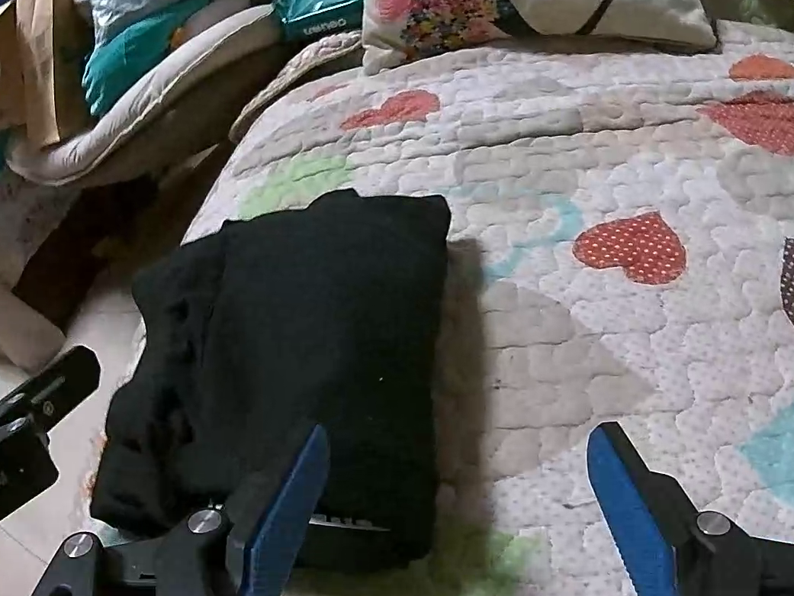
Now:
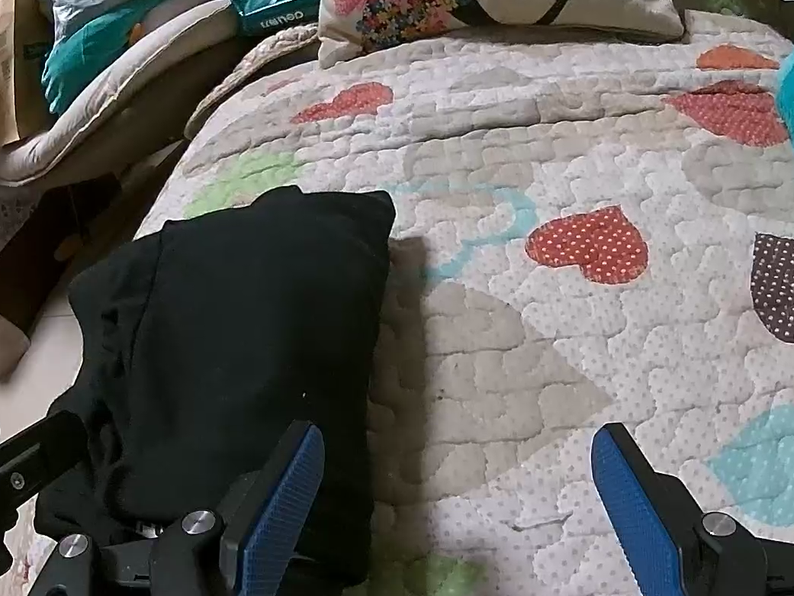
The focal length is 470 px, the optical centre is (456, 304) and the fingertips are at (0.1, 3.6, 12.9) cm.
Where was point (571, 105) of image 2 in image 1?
[612, 115]
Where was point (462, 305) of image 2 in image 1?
[515, 302]
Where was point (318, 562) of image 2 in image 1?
[391, 534]
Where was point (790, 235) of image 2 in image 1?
out of view
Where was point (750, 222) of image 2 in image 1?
[780, 227]
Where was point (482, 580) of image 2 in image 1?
[536, 553]
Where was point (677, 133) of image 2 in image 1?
[712, 142]
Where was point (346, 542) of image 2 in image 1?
[414, 518]
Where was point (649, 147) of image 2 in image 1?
[686, 156]
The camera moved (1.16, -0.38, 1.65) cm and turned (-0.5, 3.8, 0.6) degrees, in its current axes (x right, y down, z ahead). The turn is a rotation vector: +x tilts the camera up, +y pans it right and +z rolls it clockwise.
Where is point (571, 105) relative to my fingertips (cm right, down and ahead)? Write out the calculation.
Same point in image 1: (612, 115)
Lens distortion: too large to triangulate
Depth ≈ 30.5 cm
Right of the camera ≈ 8.2 cm
Down from the camera ≈ -14.1 cm
Offset = (right, down, depth) - fingertips = (8.2, -14.1, 30.5) - (0.1, 3.6, 12.9) = (8.1, -17.7, 17.6) cm
Between the fingers? no
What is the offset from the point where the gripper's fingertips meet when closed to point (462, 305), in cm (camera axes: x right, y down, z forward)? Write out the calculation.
Same point in image 1: (515, 302)
Lens distortion: small
With the camera's turn undone = (515, 302) rotated by (0.5, -3.8, -0.6) degrees = (484, 297)
Parallax in x = 484 - 462 = 22 px
Pixels from centre = 484 - 456 = 28 px
Depth = (focal length · move right - pixels from centre · move ahead) / parallax = (470 · 1.16 - 28 · 1.65) / 22 = (545.2 - 46.2) / 22 = 499 / 22 = 22.7 cm
Right of the camera = (x - centre x) · depth / focal length = (462 - 456) · 22.7 / 470 = 0.3 cm
Down from the camera = (y - centre y) · depth / focal length = (305 - 304) · 22.7 / 470 = 0.0 cm
Offset = (right, down, depth) - fingertips = (0.3, 0.0, 22.7) - (0.1, 3.6, 12.9) = (0.2, -3.6, 9.8) cm
Between the fingers? no
